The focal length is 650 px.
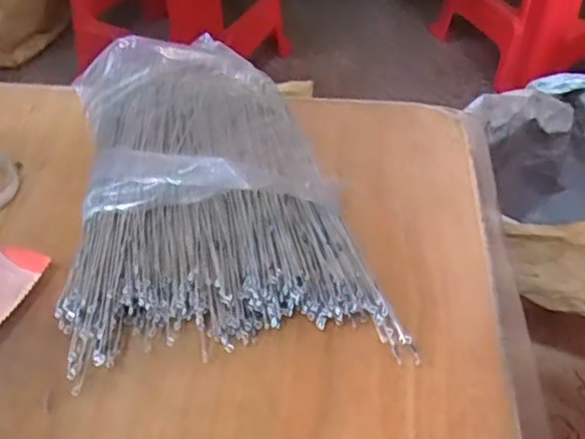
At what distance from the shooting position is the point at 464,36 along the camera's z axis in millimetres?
1623

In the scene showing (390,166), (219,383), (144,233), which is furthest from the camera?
(390,166)

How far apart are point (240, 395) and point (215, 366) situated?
0.019 metres

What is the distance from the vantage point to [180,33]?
149.3 cm

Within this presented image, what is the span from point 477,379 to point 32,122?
1.038 ft

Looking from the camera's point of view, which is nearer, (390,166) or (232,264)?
(232,264)

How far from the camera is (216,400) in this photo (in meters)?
0.293

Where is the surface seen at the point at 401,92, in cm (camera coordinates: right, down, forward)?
(27.6, -32.2, 166.2)

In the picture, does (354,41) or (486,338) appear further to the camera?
(354,41)

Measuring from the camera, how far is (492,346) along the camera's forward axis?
0.314 metres

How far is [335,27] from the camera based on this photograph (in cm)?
177.6

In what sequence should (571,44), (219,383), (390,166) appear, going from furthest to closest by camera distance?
1. (571,44)
2. (390,166)
3. (219,383)

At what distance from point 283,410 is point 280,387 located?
0.45 inches

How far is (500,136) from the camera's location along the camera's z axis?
645 millimetres

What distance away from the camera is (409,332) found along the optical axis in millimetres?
314

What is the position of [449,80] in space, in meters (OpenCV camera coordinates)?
(0.397, -0.351, 1.651)

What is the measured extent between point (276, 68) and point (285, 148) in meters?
1.408

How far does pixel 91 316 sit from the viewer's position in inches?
11.93

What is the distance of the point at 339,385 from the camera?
11.74 inches

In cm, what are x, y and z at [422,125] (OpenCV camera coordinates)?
(8.6, -6.2, 43.3)

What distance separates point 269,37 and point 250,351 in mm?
1490

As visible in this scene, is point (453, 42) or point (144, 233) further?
point (453, 42)

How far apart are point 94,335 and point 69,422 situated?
0.125 feet
